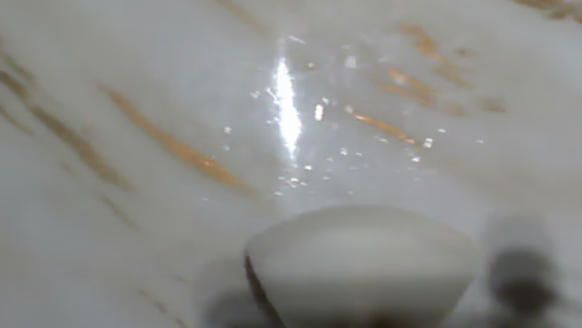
From where the picture was taken, the point at (415,144) is about 27 cm away.
In camera coordinates, the point at (493,141) has a depth of 27 cm.
Straight-line distance, the point at (415,144) to the point at (557,62): 7 cm.
